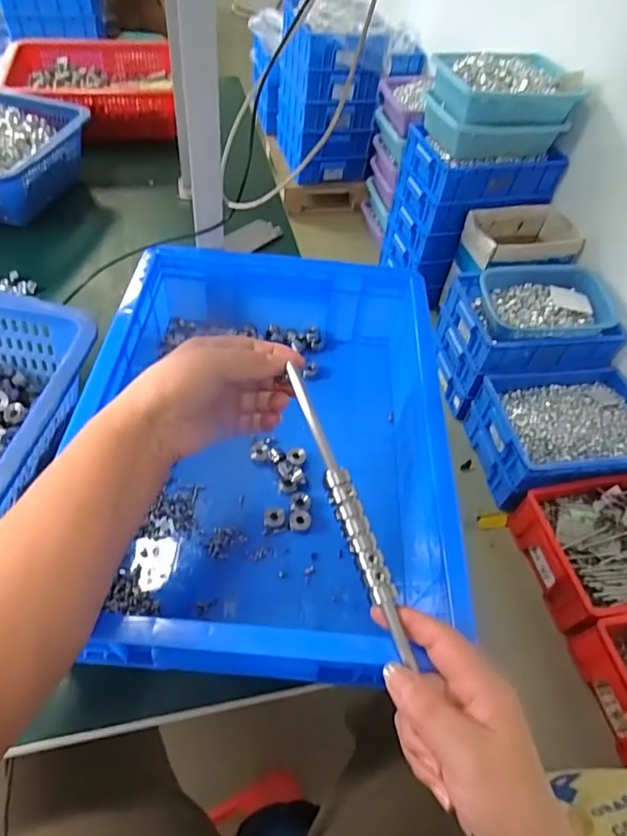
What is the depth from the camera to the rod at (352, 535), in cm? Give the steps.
Edge pixels: (290, 364), (412, 671)
Real size across the view ≈ 21.7 cm
Size in pixels = √((412 − 290)² + (671 − 364)²) = 330 px
Focal length ≈ 510 px
Depth = focal length × real size ÷ size in pixels = 510 × 21.7 ÷ 330 = 33.5 cm
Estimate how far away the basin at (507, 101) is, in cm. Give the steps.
Edge pixels: (431, 88), (583, 90)
Real size across the view ≈ 44.4 cm
Size in pixels = √((583 − 431)² + (90 − 88)²) = 152 px
Depth = focal length × real size ÷ size in pixels = 510 × 44.4 ÷ 152 = 149.0 cm
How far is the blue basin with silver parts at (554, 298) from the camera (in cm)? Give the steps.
Edge pixels: (481, 306), (614, 300)
Real size across the view ≈ 38.2 cm
Size in pixels = √((614 − 481)² + (306 − 300)²) = 133 px
Depth = focal length × real size ÷ size in pixels = 510 × 38.2 ÷ 133 = 146.5 cm
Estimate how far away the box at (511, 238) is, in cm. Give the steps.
Edge pixels: (457, 252), (585, 240)
Real size across the view ≈ 40.6 cm
Size in pixels = √((585 − 457)² + (252 − 240)²) = 129 px
Depth = focal length × real size ÷ size in pixels = 510 × 40.6 ÷ 129 = 160.5 cm
